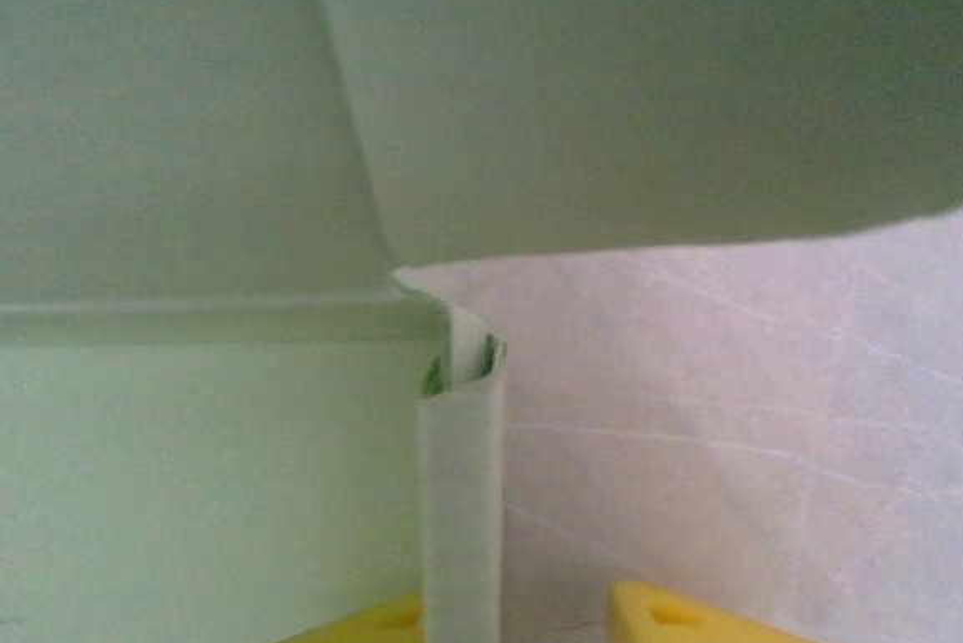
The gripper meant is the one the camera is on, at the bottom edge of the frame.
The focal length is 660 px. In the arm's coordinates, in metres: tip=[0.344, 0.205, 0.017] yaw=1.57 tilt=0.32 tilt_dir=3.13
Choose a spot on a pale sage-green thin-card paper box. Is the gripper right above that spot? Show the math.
Pale sage-green thin-card paper box: at (251, 430)
Going straight down, the gripper lands at: (536, 604)
Offset right in the image: about -0.039 m
Offset up in the image: about 0.027 m
Image right, in the arm's axes = (cos(yaw), sin(yaw)) = (cos(1.57), sin(1.57)) = (0.001, 1.000)
Image up, in the arm's axes = (-sin(yaw), cos(yaw)) = (-1.000, 0.001)
Move = offset right * image right + offset up * image up = -0.039 * (0.001, 1.000) + 0.027 * (-1.000, 0.001) = (-0.027, -0.039) m
New position = tip + move = (0.344, 0.205) + (-0.027, -0.039) = (0.317, 0.166) m
Length of the move = sqrt((-0.027)^2 + (-0.039)^2) = 0.047 m
Lined up (within 0.02 m)? 0.047 >= 0.02, so no
